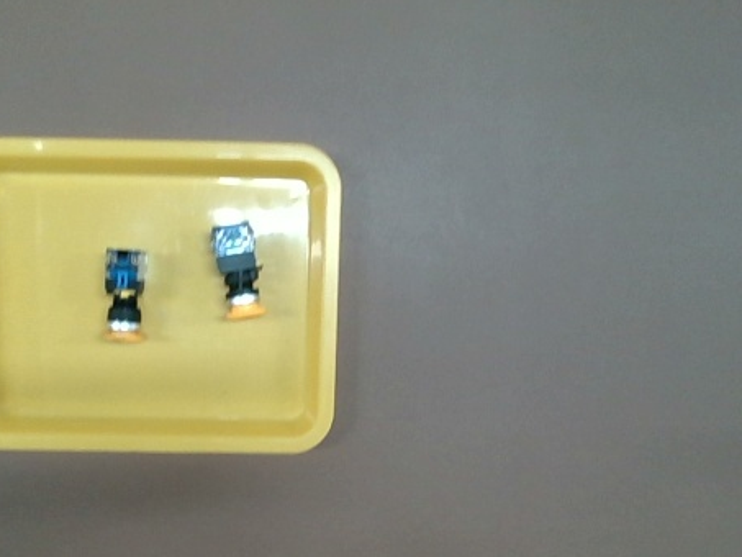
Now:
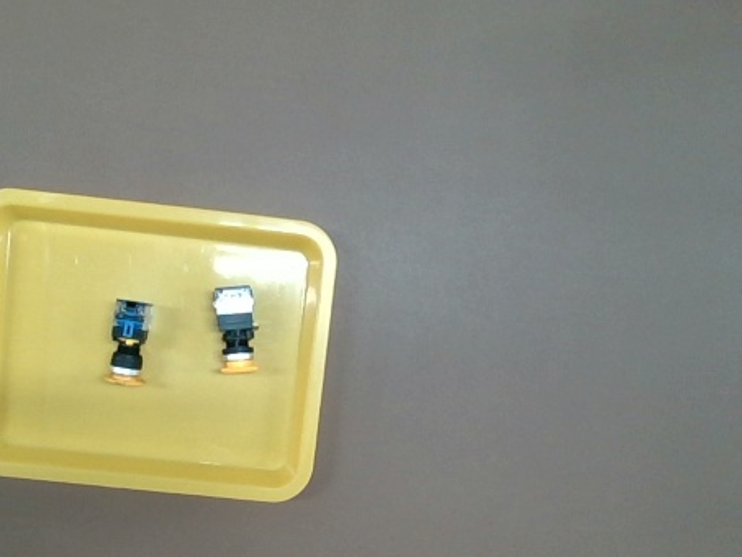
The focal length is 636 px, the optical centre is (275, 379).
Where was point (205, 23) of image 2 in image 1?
out of view
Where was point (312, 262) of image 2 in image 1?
[314, 190]
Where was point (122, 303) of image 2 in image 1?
[112, 253]
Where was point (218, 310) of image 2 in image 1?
[217, 252]
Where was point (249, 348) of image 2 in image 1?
[254, 289]
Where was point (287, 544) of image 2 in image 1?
[313, 497]
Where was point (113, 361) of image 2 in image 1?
[110, 316]
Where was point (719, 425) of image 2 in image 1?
out of view
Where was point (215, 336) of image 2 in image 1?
[217, 281]
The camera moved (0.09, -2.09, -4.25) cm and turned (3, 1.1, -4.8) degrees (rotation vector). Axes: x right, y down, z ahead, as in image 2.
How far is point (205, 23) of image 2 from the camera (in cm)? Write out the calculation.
In image 1: out of view, so can't triangulate
Depth by eye ≈ 57.7 cm
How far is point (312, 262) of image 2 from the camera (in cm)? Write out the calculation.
In image 1: (314, 190)
Lens distortion: small
Without the rotation = (314, 190) rotated by (-3, -1.1, 4.8) degrees = (315, 229)
Disparity in y = 229 - 262 = -33 px
Pixels from centre = 229 - 379 = -150 px
Depth = (focal length * move down - pixels from centre * move ahead) / disparity = (636 * (-2.09) - (-150) * (-4.25)) / (-33) = (-1329.24 - 637.5) / (-33) = -1966.74 / (-33) = 59.6 cm
